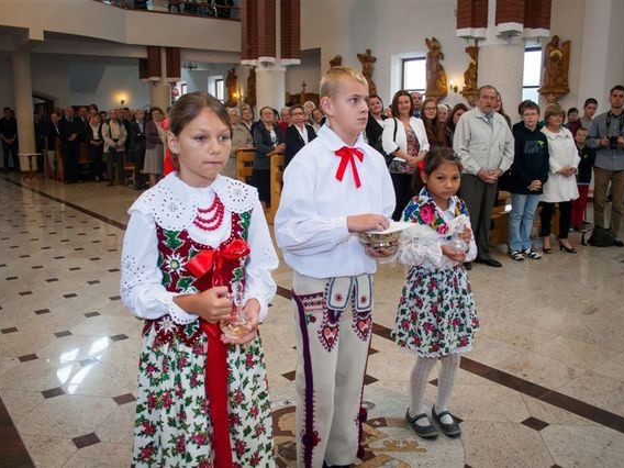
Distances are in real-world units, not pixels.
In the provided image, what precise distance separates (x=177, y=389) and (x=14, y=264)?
5.43 meters

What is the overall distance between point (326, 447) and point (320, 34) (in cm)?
1542

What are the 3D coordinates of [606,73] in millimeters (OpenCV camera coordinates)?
(5275, -2879, 11006)

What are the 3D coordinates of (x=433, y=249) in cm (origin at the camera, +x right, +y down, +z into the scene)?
(53, 7, 269)

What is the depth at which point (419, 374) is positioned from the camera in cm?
286

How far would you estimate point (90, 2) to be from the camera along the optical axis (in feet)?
47.1

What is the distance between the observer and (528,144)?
6.41 m

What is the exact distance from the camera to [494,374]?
11.9 ft

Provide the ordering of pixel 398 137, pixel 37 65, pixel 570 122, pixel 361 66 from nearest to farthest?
pixel 398 137, pixel 570 122, pixel 361 66, pixel 37 65

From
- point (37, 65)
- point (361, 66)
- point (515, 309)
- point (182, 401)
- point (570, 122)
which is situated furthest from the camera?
point (37, 65)

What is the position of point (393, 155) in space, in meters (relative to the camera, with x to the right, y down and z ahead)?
(0.84, -0.81, 6.34)

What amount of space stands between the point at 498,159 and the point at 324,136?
4249mm

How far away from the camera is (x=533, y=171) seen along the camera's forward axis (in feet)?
21.1

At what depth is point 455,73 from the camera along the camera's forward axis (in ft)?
44.2

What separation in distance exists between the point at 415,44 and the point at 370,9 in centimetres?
176

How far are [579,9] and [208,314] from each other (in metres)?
11.6

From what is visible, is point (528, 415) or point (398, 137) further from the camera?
point (398, 137)

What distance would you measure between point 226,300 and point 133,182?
12.8 meters

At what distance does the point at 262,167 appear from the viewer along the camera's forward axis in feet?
28.0

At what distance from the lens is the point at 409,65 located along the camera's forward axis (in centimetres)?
1496

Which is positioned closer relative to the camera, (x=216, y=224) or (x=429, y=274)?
(x=216, y=224)

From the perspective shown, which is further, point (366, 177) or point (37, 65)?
point (37, 65)

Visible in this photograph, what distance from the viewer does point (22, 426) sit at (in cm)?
305
